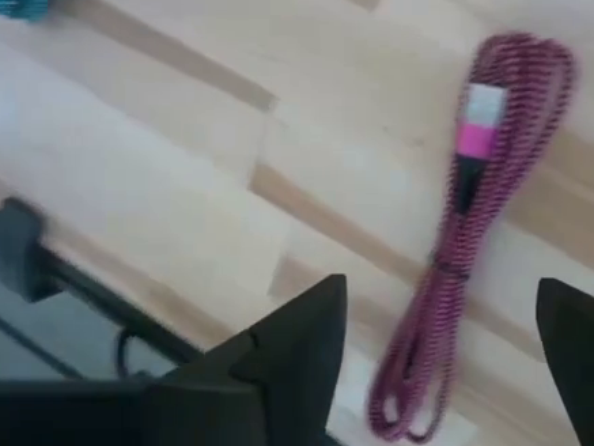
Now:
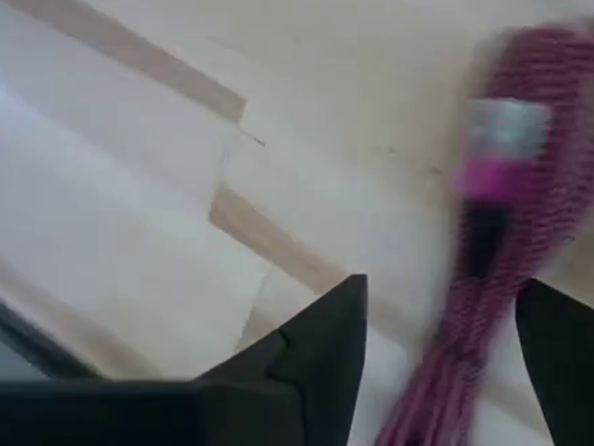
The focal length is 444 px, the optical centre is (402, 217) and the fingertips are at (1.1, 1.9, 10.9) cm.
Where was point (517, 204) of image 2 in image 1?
[489, 157]
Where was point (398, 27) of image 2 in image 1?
[393, 44]
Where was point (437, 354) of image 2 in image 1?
[431, 284]
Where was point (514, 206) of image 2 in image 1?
[488, 158]
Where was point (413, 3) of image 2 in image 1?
[404, 27]
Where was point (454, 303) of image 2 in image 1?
[445, 238]
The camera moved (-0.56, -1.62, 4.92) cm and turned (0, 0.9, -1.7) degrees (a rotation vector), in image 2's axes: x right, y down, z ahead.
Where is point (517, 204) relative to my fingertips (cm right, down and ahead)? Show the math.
In image 1: (489, 157)
Lens distortion: small
Corrected for the turn = (489, 157) rotated by (0, -0.9, 1.7) degrees = (484, 160)
Parallax in y = 160 - 204 = -44 px
Pixels from centre = 160 - 217 = -57 px
Depth = (focal length * move down - pixels from centre * move ahead) / parallax = (444 * (-1.62) - (-57) * 4.92) / (-44) = (-719.28 - (-280.44)) / (-44) = -438.84 / (-44) = 10.0 cm
Right of the camera = (x - centre x) * depth / focal length = (517 - 402) * 10.0 / 444 = 2.6 cm
Down from the camera = (y - centre y) * depth / focal length = (204 - 217) * 10.0 / 444 = -0.3 cm
From the fingertips = (right, down, depth) - fingertips = (2.6, -0.3, 10.0) - (1.1, 1.9, 10.9) = (1.5, -2.2, -0.9) cm
Between the fingers? no
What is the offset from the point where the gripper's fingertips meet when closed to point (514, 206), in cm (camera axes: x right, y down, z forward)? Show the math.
In image 1: (488, 158)
Lens distortion: small
Corrected for the turn = (488, 158) rotated by (0, -0.9, 1.7) degrees = (482, 161)
Parallax in y = 161 - 206 = -45 px
Pixels from centre = 161 - 217 = -56 px
Depth = (focal length * move down - pixels from centre * move ahead) / parallax = (444 * (-1.62) - (-56) * 4.92) / (-45) = (-719.28 - (-275.52)) / (-45) = -443.76 / (-45) = 9.9 cm
Right of the camera = (x - centre x) * depth / focal length = (514 - 402) * 9.9 / 444 = 2.5 cm
Down from the camera = (y - centre y) * depth / focal length = (206 - 217) * 9.9 / 444 = -0.2 cm
From the fingertips = (right, down, depth) - fingertips = (2.5, -0.2, 9.9) - (1.1, 1.9, 10.9) = (1.4, -2.1, -1.0) cm
Between the fingers? no
